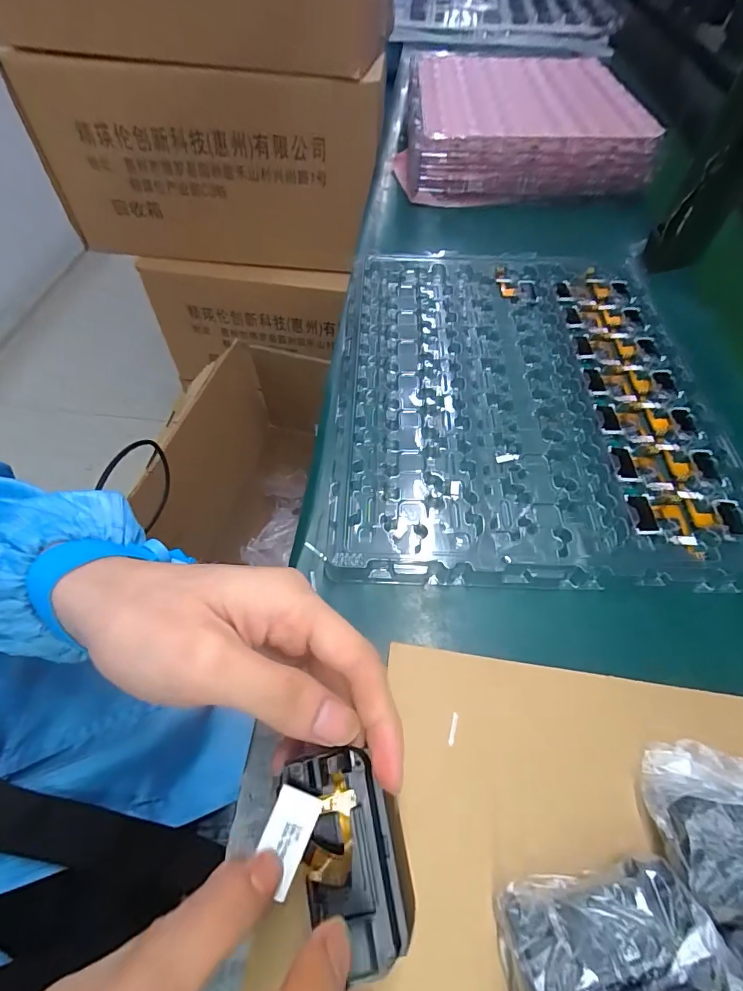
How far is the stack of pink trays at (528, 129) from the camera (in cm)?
66.4
